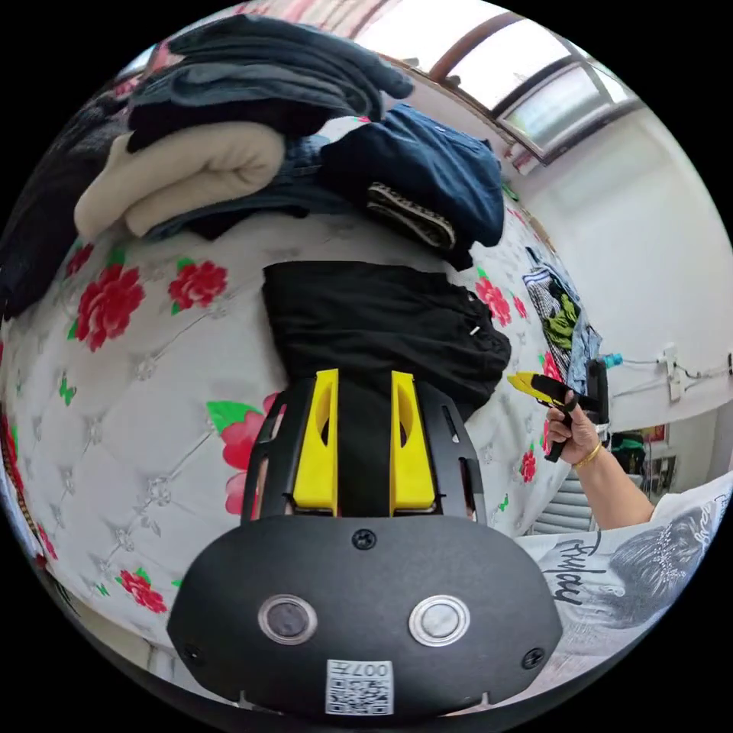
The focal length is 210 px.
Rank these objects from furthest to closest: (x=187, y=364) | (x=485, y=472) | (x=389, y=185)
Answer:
(x=485, y=472), (x=389, y=185), (x=187, y=364)

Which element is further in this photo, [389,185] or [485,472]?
[485,472]

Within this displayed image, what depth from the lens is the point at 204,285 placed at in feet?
0.709

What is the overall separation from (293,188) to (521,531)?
0.838 meters

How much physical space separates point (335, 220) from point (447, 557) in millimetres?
435

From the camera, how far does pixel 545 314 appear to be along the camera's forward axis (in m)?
0.591

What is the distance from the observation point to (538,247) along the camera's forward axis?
3.156 feet

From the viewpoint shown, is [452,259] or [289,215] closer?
[289,215]

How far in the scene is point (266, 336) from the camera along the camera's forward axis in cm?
23.9

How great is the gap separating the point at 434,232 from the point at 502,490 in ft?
1.595

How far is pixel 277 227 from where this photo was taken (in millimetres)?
277

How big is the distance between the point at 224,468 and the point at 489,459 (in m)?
0.407

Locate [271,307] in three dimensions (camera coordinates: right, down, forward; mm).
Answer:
(-117, -78, 237)

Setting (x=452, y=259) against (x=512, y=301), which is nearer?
(x=452, y=259)

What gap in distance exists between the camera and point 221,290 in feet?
0.738

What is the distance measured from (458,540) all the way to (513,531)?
1.703ft

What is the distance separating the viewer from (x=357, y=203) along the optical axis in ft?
0.976

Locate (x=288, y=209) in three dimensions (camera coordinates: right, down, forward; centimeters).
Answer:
(-13.3, -26.9, 28.2)

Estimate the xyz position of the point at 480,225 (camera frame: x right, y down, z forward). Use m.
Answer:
(0.184, -0.240, 0.276)

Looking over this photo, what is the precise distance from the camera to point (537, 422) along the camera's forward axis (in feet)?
1.445

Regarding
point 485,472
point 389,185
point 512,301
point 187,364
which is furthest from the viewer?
point 512,301

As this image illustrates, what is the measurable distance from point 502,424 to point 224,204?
602 mm

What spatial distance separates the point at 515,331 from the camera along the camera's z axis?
487 mm
